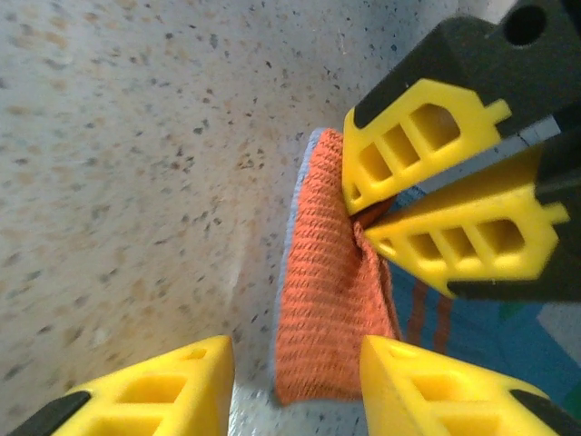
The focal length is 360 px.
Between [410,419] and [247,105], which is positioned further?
[247,105]

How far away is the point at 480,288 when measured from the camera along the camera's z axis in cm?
8.8

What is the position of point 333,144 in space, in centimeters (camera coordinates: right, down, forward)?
(1.4, -2.5, 11.6)

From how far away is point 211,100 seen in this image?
10.7 cm

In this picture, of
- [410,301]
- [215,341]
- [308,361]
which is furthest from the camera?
[410,301]

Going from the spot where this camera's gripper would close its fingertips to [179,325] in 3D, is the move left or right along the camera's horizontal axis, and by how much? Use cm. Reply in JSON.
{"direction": "left", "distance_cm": 3.3}

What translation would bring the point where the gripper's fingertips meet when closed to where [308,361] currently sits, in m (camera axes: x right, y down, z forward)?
(0.004, 0.008, 0.016)

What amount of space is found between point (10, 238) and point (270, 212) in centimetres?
6.9

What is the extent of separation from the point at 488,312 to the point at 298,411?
111mm

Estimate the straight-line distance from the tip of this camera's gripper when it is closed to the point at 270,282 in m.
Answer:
0.030

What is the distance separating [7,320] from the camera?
0.076 m

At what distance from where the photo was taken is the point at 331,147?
0.115 meters

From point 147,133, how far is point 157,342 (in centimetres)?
5.7

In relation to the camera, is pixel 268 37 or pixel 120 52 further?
pixel 268 37

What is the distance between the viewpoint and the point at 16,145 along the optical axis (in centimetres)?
7.9

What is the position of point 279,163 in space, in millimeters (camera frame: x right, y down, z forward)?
(-4, -20, 121)

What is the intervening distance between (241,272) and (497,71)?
0.272ft

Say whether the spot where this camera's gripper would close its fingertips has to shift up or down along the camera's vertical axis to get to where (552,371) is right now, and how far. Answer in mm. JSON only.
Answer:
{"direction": "down", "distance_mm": 63}

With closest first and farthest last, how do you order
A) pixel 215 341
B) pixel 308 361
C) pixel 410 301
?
pixel 215 341 < pixel 308 361 < pixel 410 301

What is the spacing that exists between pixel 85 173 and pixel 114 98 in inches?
0.83

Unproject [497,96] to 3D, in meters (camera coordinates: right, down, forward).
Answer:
(0.038, -0.023, 0.065)

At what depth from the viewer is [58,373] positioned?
3.20 inches

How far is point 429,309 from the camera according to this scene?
15.1 cm

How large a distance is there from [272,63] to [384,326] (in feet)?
0.317

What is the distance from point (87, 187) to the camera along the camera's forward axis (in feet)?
0.284

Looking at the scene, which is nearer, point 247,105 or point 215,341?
point 215,341

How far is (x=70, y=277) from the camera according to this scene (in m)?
0.084
